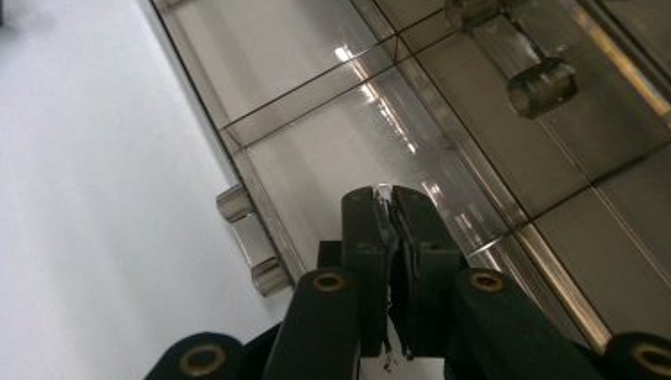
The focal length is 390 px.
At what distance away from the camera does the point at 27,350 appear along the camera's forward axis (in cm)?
12.9

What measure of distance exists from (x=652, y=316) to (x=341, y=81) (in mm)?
127

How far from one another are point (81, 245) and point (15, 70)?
81 mm

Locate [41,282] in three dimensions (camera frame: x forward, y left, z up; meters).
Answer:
(0.135, 0.100, -0.032)

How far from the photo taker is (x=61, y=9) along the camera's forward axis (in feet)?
0.548

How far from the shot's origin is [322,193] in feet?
0.440

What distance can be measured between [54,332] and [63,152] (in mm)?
65

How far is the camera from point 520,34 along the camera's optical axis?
3.32 inches

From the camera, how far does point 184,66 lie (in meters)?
0.150

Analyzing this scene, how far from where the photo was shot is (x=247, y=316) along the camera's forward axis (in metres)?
0.126

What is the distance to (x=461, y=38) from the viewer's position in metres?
0.145

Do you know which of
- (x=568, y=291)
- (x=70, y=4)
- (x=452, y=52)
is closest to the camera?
(x=568, y=291)

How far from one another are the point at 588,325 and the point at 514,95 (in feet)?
0.268

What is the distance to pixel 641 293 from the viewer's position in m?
0.117

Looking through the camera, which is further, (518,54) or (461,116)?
(461,116)

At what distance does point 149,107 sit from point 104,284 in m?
0.066

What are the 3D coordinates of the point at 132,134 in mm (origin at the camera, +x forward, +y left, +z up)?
(148, 76, 21)

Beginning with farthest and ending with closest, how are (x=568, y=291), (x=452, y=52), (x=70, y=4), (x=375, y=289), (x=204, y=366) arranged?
(x=70, y=4) > (x=452, y=52) > (x=568, y=291) > (x=375, y=289) > (x=204, y=366)

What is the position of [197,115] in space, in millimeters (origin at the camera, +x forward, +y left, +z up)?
(148, 52, 28)

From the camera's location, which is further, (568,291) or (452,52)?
(452,52)

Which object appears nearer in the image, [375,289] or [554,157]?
[375,289]

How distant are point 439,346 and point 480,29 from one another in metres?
0.070

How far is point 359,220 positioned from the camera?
0.085 meters
